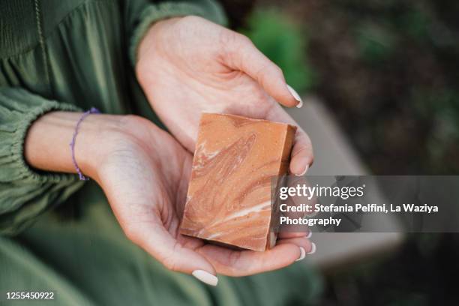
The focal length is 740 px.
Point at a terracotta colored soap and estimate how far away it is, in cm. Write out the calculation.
Position in the image: (235, 181)
Opposite edges: (223, 242), (247, 118)
Span in pixels = √((247 - 223)² + (242 - 118)²) = 126 px
True span ≈ 8.6 cm
Distance from the camera = focal length · true span / span in pixels = 740 · 8.6 / 126 = 50.5 cm
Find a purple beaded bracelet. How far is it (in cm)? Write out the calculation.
Position in the image: (74, 139)
Opposite edges: (79, 179), (85, 111)
Span in pixels = √((85 - 79)² + (179 - 111)²) = 68 px
True span ≈ 4.8 cm
Distance from the camera = focal length · true span / span in pixels = 740 · 4.8 / 68 = 52.2 cm
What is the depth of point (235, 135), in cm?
50.9
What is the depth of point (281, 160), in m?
0.49
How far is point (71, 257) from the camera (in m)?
0.52
